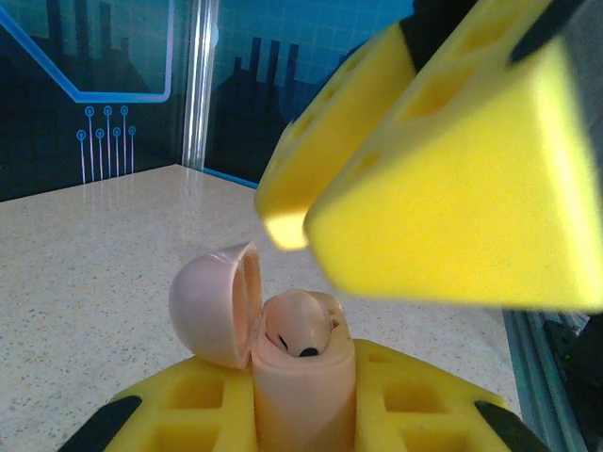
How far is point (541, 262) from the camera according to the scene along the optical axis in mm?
45

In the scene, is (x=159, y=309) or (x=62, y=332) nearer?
(x=62, y=332)

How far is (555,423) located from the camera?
1.156 feet

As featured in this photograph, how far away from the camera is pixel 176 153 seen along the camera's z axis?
85.7cm

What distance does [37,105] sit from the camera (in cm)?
54.1

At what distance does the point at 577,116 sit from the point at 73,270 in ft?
1.566

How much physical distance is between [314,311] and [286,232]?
0.023 meters

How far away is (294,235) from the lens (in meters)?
0.088

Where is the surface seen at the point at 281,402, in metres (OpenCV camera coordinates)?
(-0.003, 0.031, 0.063)

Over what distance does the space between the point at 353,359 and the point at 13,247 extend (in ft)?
1.664

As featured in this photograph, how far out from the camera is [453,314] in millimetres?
475

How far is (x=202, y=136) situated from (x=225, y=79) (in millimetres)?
141

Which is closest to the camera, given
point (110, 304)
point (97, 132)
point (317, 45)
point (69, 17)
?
point (110, 304)

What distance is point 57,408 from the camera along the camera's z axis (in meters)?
0.262

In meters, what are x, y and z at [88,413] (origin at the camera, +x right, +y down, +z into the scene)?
(-0.154, 0.136, 0.262)

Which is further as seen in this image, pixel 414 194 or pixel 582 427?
pixel 582 427

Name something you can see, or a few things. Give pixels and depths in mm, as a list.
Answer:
- charging case (301, 386): 62 mm

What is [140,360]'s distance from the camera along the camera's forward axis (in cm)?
31.6
